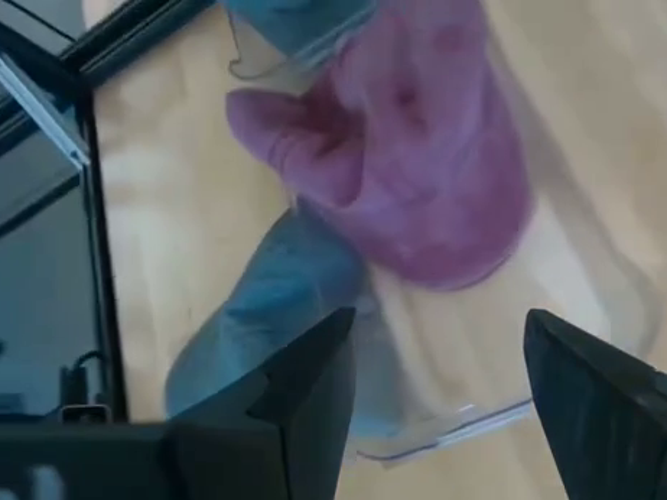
To line up the gripper with the grey cap at pixel (273,325), which way, right or left, should the grey cap at pixel (273,325) be moved in the camera's view? -> right
A guess about which side of the red cap at pixel (432,145) the grey cap at pixel (273,325) is on turned out correct. Which side was guessed, right or left? -> left
If pixel rows were numbered from the bottom of the photo upward, which of the red cap at pixel (432,145) or the grey cap at pixel (273,325) would sit on a higher-numbered row? -> the red cap
